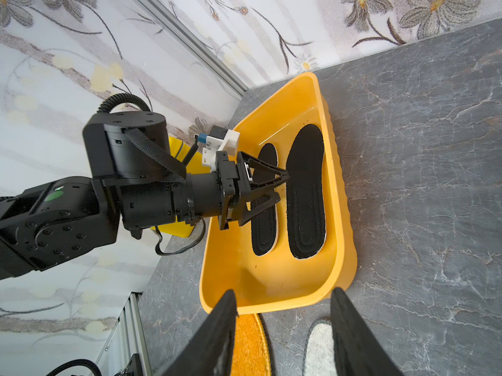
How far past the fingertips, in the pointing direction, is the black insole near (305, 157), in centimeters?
28.8 cm

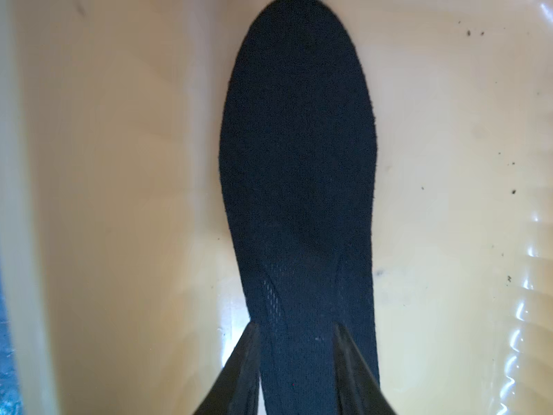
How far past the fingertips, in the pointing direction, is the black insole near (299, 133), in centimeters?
4.7 cm

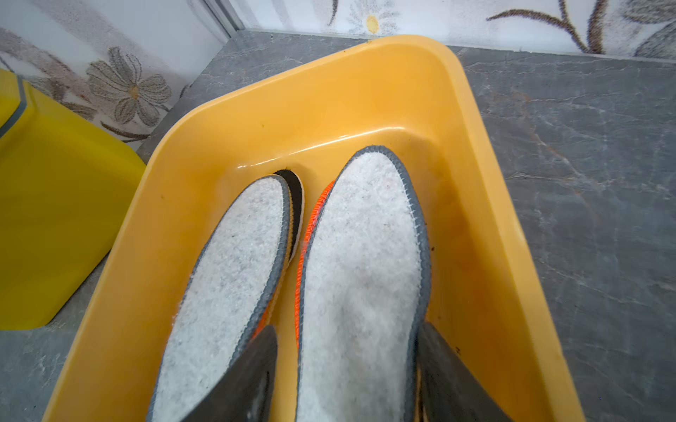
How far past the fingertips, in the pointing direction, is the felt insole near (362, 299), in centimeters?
1.6 cm

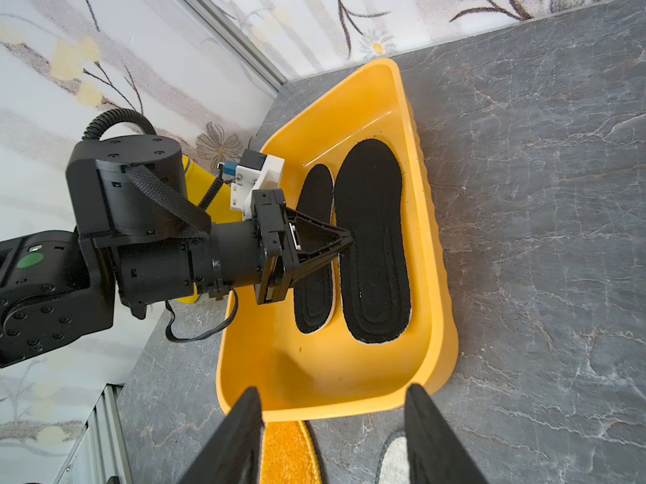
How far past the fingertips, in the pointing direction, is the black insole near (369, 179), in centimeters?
30.7 cm

